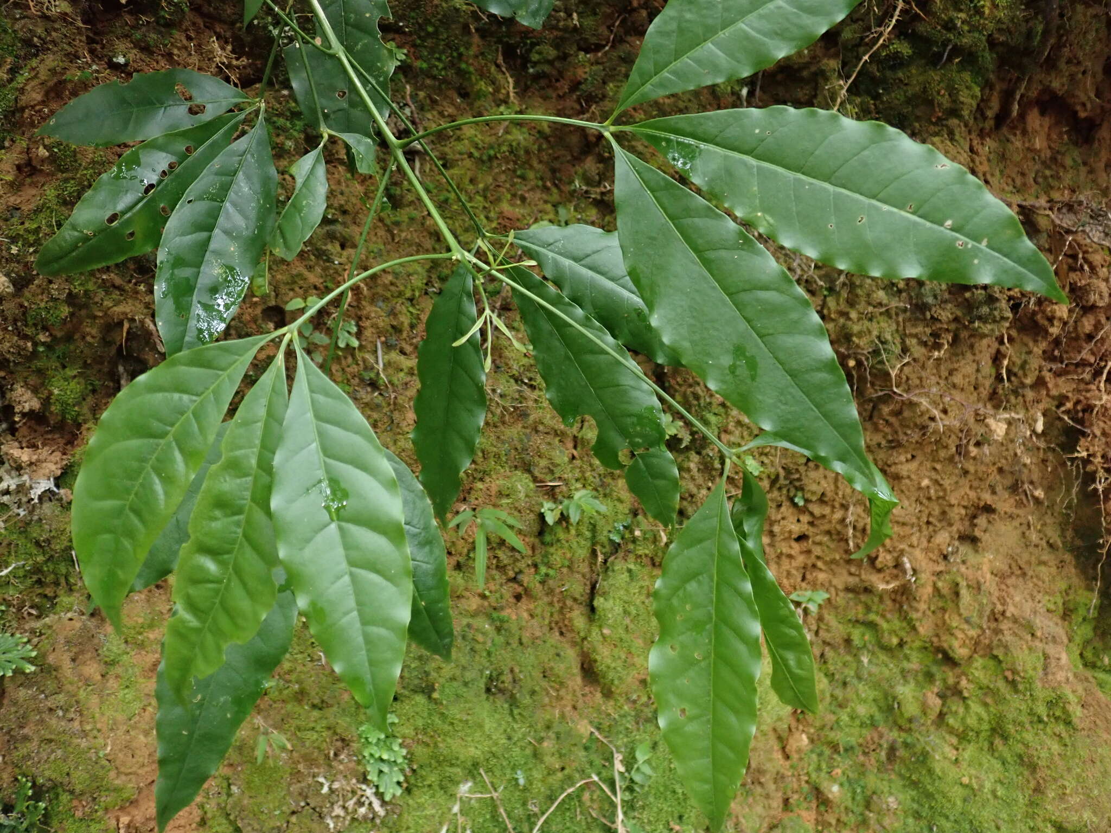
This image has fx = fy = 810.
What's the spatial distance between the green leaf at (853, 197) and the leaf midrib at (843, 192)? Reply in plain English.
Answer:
0.3 cm or so.
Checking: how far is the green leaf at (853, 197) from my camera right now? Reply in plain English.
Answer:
I'd say 22.7 cm.
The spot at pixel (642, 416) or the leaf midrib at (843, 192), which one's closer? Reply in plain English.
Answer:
The leaf midrib at (843, 192) is closer to the camera.
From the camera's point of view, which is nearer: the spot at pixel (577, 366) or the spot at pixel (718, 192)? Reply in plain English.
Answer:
The spot at pixel (718, 192).
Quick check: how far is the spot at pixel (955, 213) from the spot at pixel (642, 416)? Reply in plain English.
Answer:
About 13.9 cm, straight-line.
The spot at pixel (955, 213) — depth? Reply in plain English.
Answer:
It's roughly 21.8 cm from the lens.
